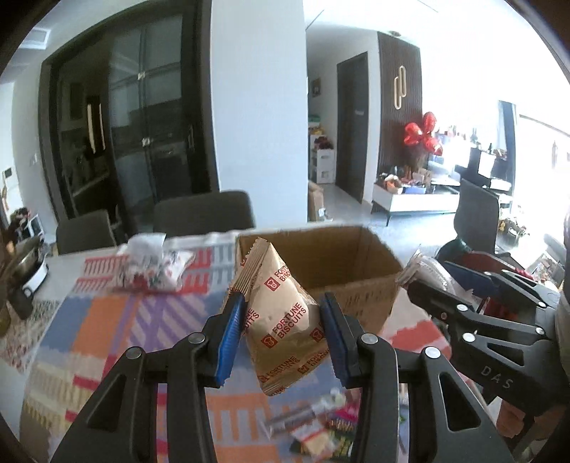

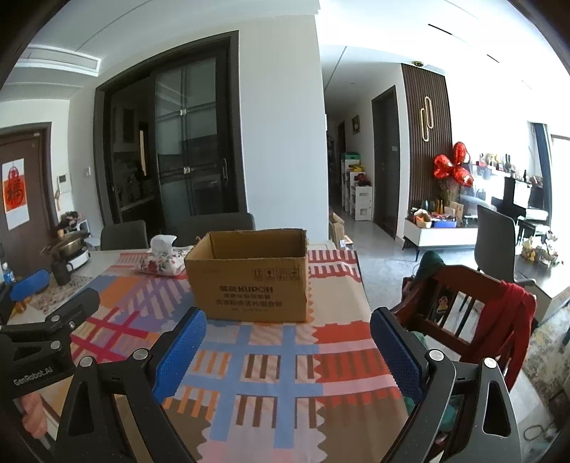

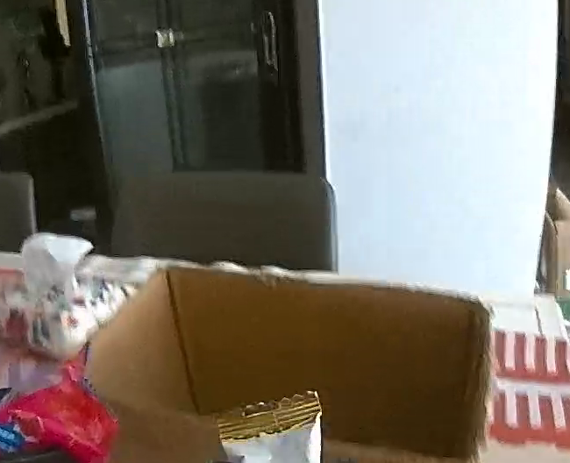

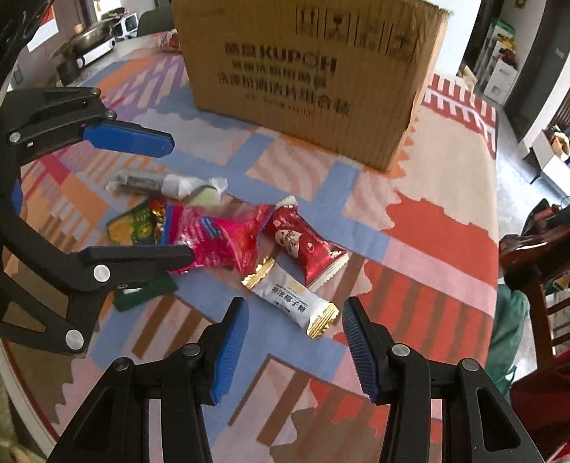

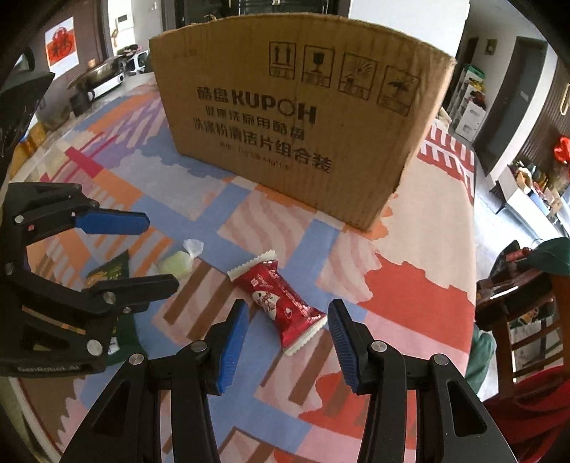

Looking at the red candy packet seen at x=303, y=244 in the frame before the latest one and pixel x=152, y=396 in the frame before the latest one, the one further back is the red candy packet seen at x=303, y=244 in the frame before the latest one.
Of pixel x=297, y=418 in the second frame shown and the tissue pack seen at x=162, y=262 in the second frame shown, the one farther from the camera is the tissue pack seen at x=162, y=262 in the second frame shown.
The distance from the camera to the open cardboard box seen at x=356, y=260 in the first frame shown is 16.6 in.
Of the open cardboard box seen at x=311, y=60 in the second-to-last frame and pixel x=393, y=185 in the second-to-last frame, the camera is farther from pixel x=393, y=185 in the second-to-last frame.
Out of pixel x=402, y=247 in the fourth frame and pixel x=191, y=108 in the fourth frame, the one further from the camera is pixel x=191, y=108 in the fourth frame.
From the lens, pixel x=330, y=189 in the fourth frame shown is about 7.8 in away.
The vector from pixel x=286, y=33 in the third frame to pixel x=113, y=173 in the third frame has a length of 31.0 in.
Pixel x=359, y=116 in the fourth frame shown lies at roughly 6.7 in from the camera.
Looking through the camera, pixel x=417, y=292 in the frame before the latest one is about 5.9 in away.
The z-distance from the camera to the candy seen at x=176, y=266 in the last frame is 5.6 in.
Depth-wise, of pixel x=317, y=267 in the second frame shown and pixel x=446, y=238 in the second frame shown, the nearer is pixel x=317, y=267 in the second frame shown.
